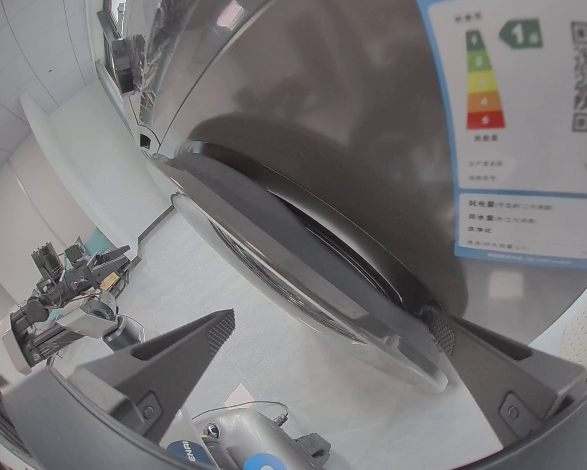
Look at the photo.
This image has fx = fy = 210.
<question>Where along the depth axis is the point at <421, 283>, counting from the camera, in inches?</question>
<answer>The camera is 4 inches from the point at <421, 283>.</answer>
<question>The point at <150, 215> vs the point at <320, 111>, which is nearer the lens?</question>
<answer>The point at <320, 111> is closer to the camera.</answer>
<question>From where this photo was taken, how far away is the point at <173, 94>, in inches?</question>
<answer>The depth is 4 inches.</answer>
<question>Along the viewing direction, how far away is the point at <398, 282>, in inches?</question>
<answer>I'd say 4 inches.</answer>
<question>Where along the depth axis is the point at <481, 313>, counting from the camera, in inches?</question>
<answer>The camera is 3 inches from the point at <481, 313>.</answer>
